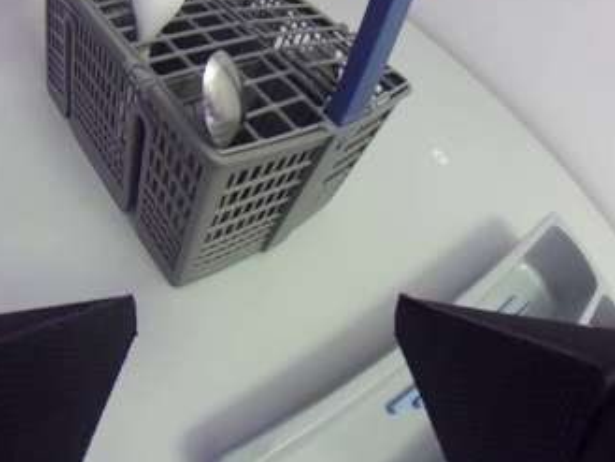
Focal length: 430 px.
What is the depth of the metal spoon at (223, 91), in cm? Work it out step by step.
True size ≈ 3.4 cm
Endpoints: (223, 51), (223, 144)
Size in pixels = 144 - 51 = 93 px
Depth = focal length × true size / size in pixels = 430 × 3.4 / 93 = 15.7 cm
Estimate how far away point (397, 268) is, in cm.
30.9
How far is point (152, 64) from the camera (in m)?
0.18
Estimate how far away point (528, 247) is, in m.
0.29
